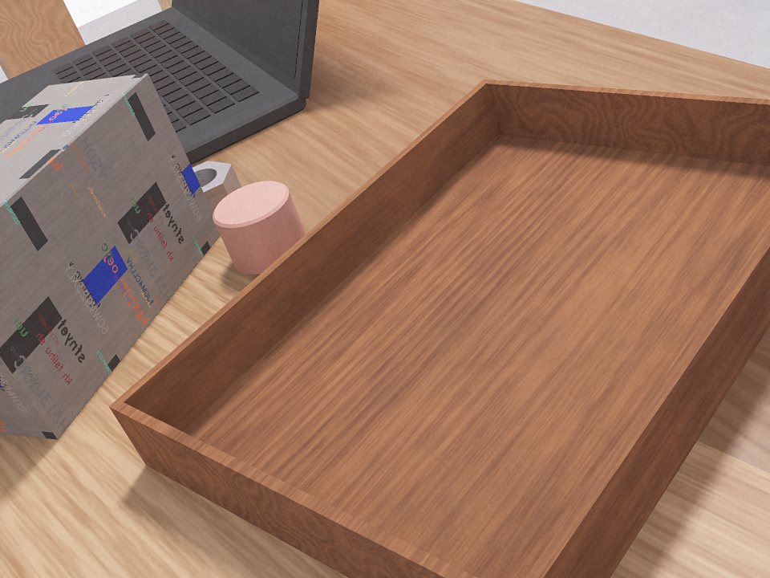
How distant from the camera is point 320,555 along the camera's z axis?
32.3 cm

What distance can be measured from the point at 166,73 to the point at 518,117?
35.0cm

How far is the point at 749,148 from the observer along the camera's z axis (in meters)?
0.433

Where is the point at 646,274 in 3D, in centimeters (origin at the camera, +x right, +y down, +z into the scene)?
(11.1, -0.6, 39.6)

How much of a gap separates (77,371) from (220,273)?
9.8 centimetres

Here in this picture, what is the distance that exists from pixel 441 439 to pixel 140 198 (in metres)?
0.215

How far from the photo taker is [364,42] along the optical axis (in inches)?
28.09

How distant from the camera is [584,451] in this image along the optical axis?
0.329 metres

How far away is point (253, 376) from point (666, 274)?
0.186 metres

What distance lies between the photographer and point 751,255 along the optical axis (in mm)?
337

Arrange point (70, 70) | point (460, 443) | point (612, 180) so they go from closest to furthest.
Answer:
point (460, 443) < point (612, 180) < point (70, 70)

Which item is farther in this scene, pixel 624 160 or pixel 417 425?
pixel 624 160

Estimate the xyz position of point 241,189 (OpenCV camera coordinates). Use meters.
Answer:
(-0.077, -0.054, 0.501)

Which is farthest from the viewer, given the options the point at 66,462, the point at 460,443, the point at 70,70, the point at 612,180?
the point at 70,70

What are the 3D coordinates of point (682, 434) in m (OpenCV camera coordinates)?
(0.099, 0.049, 0.311)

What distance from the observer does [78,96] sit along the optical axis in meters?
0.479

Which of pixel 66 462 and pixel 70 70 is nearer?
pixel 66 462

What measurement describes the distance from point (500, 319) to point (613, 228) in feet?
0.245

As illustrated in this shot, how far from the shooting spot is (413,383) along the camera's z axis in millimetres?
383

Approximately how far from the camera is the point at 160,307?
48.8cm

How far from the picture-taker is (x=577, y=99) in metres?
0.479

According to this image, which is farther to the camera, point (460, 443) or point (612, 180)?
point (612, 180)
